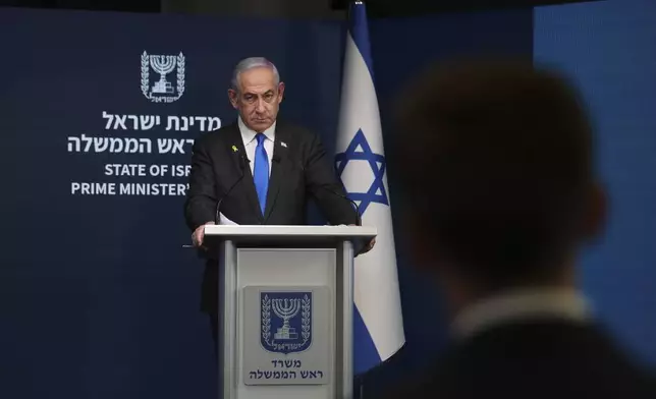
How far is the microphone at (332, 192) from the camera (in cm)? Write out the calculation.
Opposite edges: (312, 161), (348, 225)
Actual span across the line of sight: about 30.5 cm
Span in pixels = sqrt((348 - 312)^2 + (225 - 161)^2) = 73 px
Focal length: about 1820 px
Depth = focal length * actual span / span in pixels = 1820 * 30.5 / 73 = 760.4 cm
